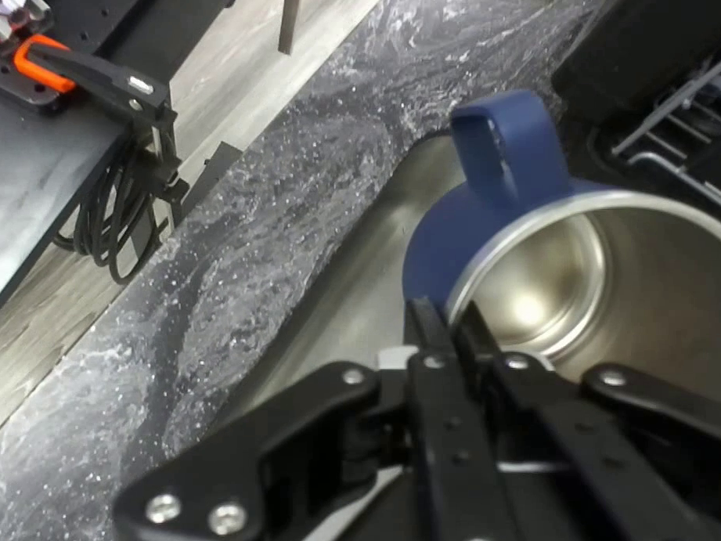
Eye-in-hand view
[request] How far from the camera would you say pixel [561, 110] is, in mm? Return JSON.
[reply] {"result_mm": 416}
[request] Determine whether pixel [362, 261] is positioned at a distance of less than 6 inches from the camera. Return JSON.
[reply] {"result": false}
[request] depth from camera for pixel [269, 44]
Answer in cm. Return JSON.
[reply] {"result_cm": 144.7}
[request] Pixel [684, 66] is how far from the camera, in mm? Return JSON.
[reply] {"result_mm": 320}
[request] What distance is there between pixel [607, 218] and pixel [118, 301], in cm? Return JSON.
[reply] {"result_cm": 24.6}
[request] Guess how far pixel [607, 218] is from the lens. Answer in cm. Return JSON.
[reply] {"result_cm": 19.6}
